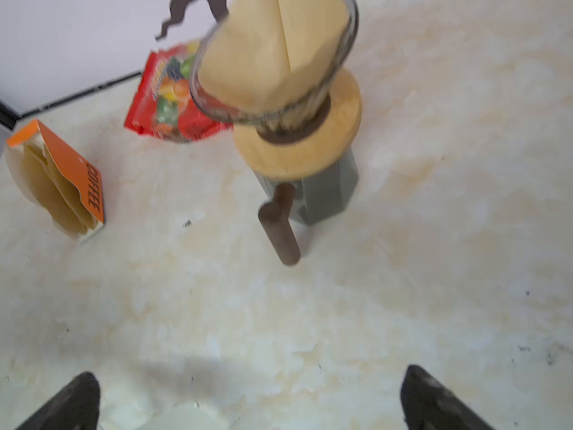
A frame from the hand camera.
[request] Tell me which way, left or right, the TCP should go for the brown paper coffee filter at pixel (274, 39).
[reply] right
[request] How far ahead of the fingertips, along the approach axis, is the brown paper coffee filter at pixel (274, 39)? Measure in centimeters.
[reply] about 18.3 centimetres
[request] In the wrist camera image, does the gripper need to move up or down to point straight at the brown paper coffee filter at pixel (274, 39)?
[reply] up
